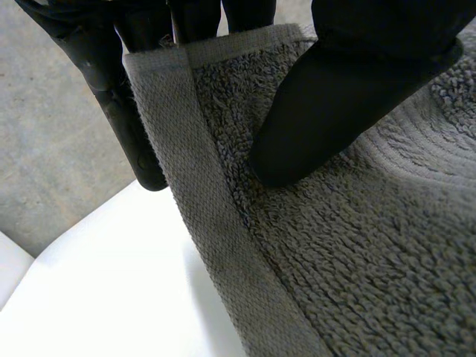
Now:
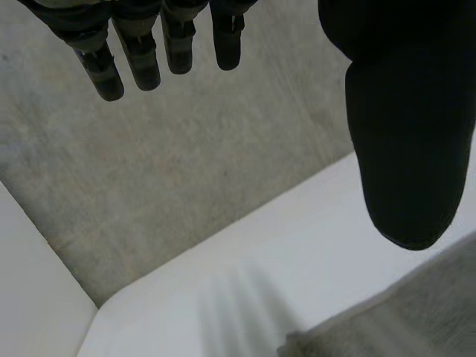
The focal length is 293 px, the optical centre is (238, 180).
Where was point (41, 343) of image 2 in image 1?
out of view
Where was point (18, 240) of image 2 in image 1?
out of view
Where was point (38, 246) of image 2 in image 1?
out of view
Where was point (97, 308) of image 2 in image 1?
[34, 258]
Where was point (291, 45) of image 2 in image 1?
out of view
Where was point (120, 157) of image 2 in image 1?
[27, 73]
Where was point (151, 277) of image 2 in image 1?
[93, 216]
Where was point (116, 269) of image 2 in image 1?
[50, 213]
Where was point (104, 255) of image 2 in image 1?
[31, 198]
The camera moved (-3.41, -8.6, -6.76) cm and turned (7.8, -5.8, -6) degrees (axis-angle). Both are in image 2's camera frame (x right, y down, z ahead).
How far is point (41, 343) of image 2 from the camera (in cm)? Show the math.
In image 1: out of view, so can't triangulate
Depth by eye ~ 40.5 cm
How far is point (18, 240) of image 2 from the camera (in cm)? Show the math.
In image 1: out of view, so can't triangulate
Depth by eye ~ 47.8 cm
